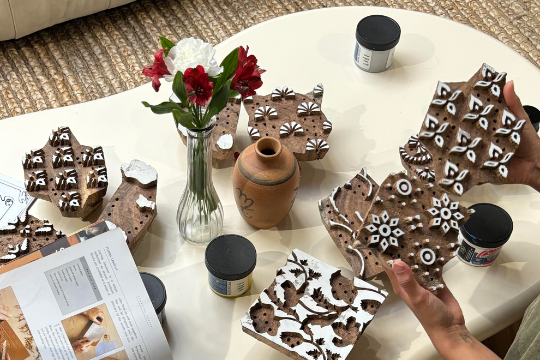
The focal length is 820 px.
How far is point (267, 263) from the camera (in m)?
1.152
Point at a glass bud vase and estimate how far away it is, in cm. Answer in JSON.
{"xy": [200, 191], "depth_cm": 109.4}
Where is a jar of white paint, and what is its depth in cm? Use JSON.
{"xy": [484, 234], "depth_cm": 111.3}
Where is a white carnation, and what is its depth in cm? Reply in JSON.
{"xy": [191, 58], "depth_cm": 94.2}
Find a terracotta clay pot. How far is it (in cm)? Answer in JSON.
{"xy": [265, 183], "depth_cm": 109.5}
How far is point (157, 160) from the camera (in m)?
1.246
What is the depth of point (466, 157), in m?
1.128
